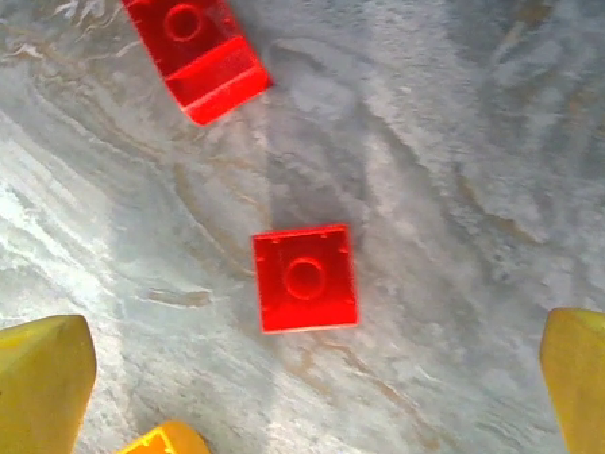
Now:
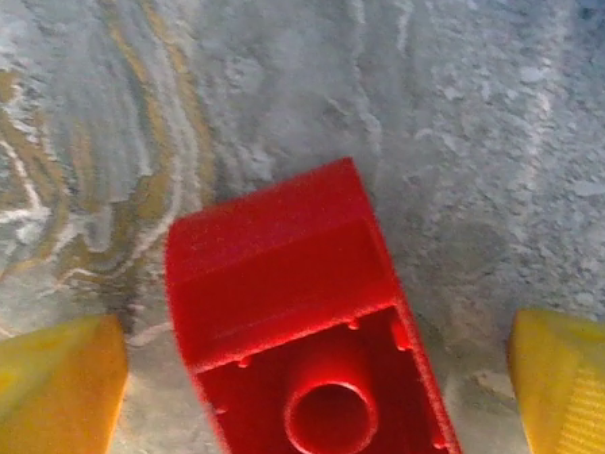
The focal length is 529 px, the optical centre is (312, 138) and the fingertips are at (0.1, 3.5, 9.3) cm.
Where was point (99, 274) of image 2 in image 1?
[100, 26]
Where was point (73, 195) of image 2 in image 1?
out of view
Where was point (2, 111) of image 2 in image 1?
out of view
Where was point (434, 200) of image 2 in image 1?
out of view
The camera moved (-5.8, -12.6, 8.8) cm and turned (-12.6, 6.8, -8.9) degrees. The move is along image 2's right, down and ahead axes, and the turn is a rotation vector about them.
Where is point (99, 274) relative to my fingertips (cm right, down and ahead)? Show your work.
Same point in image 1: (100, 26)
Lens distortion: small
Corrected for the turn = (100, 26) rotated by (12.6, -6.8, 8.9) degrees = (34, -157)
Parallax in y = -157 - 274 = -431 px
Pixels from centre = -157 - 138 = -295 px
Depth = (focal length × move down - pixels from centre × move ahead) / parallax = (529 × (-12.6) - (-295) × 8.8) / (-431) = (-6665.4 - (-2596)) / (-431) = -4069.4 / (-431) = 9.4 cm
Right of the camera = (x - centre x) × depth / focal length = (99 - 312) × 9.4 / 529 = -3.8 cm
Down from the camera = (y - centre y) × depth / focal length = (274 - 138) × 9.4 / 529 = 2.4 cm
Offset = (right, down, depth) - fingertips = (-3.8, 2.4, 9.4) - (0.1, 3.5, 9.3) = (-3.9, -1.1, 0.1) cm
Between the fingers? maybe
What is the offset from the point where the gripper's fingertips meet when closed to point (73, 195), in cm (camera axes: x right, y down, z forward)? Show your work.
Same point in image 1: out of view, so can't triangulate
Depth by eye ≈ 9.2 cm
Right of the camera = (x - centre x) × depth / focal length = (73 - 312) × 9.2 / 529 = -4.2 cm
Down from the camera = (y - centre y) × depth / focal length = (195 - 138) × 9.2 / 529 = 1.0 cm
Offset = (right, down, depth) - fingertips = (-4.2, 1.0, 9.2) - (0.1, 3.5, 9.3) = (-4.3, -2.5, -0.1) cm
Between the fingers? no
